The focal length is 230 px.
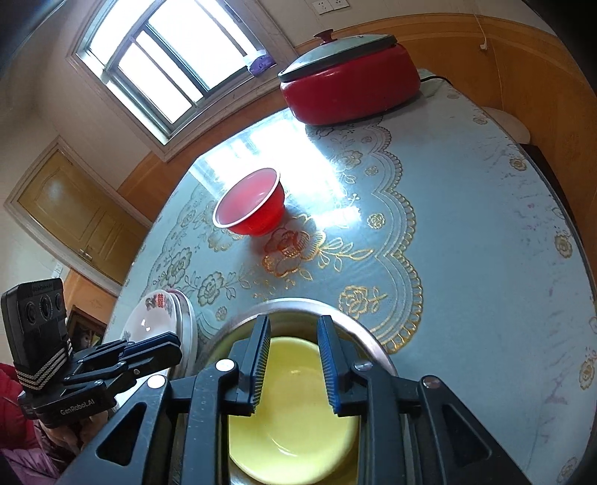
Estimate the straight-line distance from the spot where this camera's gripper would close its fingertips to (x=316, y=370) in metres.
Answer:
0.06

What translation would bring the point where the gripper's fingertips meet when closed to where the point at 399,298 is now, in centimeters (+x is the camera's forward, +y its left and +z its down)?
(5.2, -8.8, -0.4)

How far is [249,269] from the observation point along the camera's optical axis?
0.29 meters

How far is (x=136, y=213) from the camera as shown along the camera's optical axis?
2.30m

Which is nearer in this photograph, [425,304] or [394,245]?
[425,304]

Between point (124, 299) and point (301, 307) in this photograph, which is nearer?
point (301, 307)

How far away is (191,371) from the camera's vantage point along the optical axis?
0.22 metres

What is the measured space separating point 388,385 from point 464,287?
0.470ft

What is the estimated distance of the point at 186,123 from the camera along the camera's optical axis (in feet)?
4.63

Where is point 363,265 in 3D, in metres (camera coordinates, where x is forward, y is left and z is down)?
(0.216, -0.067, 0.005)

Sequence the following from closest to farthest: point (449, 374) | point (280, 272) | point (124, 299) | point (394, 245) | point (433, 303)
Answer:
point (449, 374) < point (433, 303) < point (394, 245) < point (280, 272) < point (124, 299)

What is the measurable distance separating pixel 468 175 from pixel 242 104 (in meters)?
1.43

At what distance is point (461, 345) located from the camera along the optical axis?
13.2 centimetres

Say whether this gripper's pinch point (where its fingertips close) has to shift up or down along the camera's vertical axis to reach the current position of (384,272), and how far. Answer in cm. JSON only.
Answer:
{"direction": "up", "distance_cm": 2.5}

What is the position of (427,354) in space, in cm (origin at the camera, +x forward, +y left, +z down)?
(14.5, -10.1, 7.1)

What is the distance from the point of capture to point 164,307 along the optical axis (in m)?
0.28

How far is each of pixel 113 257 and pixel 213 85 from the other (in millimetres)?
2106

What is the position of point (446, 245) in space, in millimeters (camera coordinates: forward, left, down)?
(180, -141, -14)

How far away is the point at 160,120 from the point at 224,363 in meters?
2.13

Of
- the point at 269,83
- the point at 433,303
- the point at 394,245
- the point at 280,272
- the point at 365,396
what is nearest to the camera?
the point at 365,396

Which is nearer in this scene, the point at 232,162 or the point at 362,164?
the point at 362,164

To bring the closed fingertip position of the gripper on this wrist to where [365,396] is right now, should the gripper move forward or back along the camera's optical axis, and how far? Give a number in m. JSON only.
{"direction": "back", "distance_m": 0.065}

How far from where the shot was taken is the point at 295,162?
396mm

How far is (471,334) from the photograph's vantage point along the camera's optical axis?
0.13 metres

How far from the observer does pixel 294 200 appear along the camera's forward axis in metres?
0.33

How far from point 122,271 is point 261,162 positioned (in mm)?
2572

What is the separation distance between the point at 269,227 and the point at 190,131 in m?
1.62
